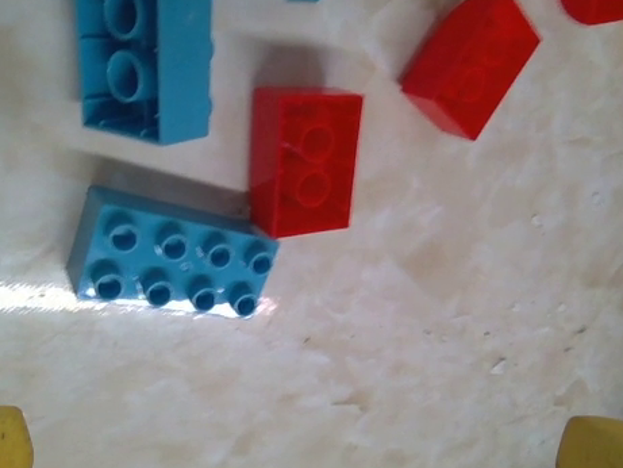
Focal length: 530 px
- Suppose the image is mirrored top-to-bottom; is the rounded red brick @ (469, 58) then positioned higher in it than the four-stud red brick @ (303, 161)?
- no
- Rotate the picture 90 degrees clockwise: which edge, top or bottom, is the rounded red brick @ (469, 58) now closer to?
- bottom
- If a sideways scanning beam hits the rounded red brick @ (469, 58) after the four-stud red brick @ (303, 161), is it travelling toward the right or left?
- right
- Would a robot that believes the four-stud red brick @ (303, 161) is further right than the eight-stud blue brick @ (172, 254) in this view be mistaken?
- no
